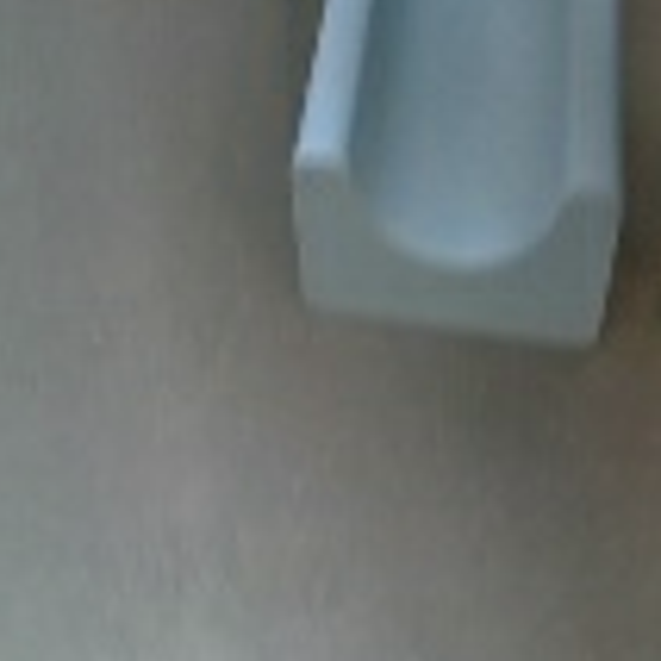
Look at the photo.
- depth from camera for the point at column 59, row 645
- The distance from the camera to the point at column 59, row 645 is 11.4 cm.
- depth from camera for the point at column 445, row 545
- The distance from the camera to the point at column 445, row 545 is 11.6 cm.
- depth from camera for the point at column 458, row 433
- The distance from the camera to the point at column 458, row 433 is 12.2 cm.
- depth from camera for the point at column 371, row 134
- The distance from the camera to the point at column 371, row 134 is 12.3 cm.
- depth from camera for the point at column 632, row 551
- The distance from the camera to the point at column 632, row 551 is 11.4 cm.
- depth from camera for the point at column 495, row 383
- The distance from the camera to the point at column 495, row 383 is 12.5 cm.
